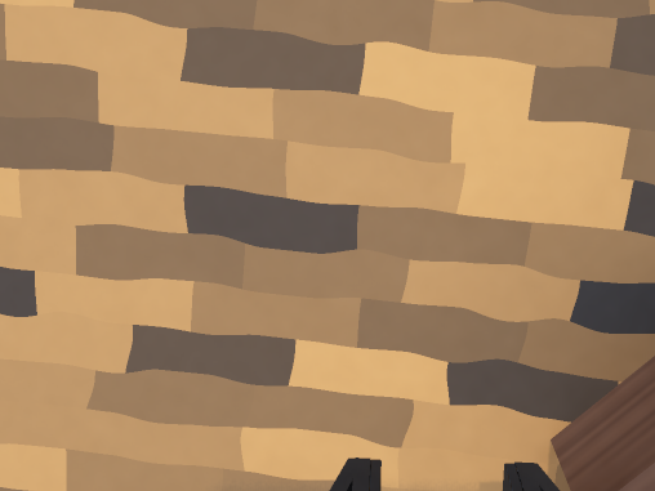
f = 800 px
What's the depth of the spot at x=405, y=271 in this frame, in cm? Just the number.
15
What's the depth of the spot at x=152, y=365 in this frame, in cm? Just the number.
16
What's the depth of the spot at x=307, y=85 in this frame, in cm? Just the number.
15
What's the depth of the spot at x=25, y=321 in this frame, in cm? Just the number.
16
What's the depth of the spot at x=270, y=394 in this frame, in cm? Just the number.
16
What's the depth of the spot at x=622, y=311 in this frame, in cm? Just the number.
15
